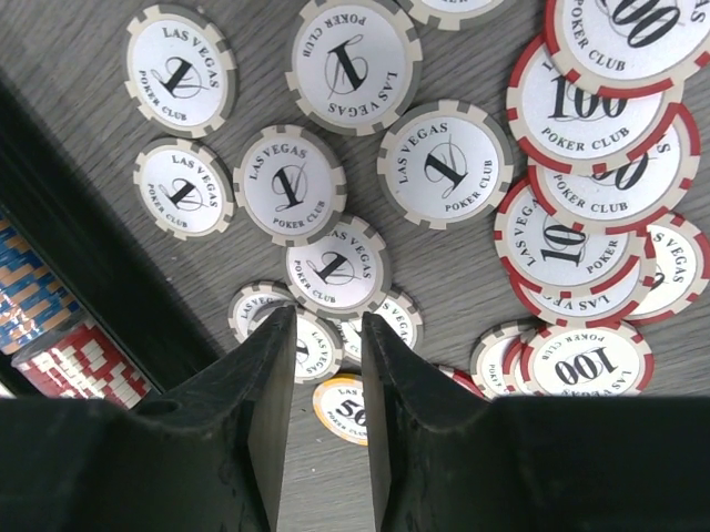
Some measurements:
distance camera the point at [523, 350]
It's about 6.5 in away.
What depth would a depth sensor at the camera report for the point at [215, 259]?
About 7.3 in from the camera.
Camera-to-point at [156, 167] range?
I'd estimate 6.6 in.
